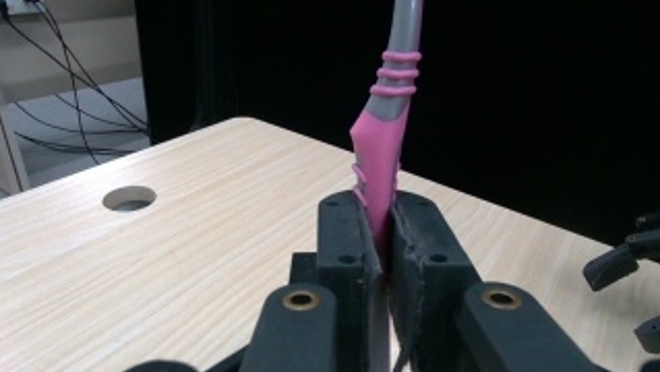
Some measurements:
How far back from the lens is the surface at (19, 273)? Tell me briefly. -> The depth of the surface at (19, 273) is 0.345 m.
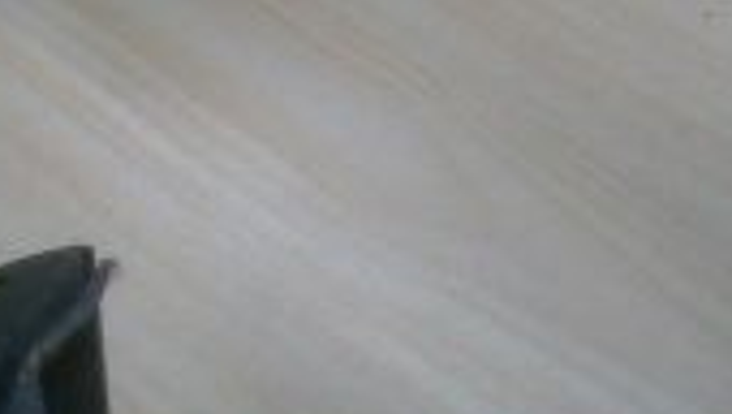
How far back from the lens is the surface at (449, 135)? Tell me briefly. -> The depth of the surface at (449, 135) is 0.159 m.
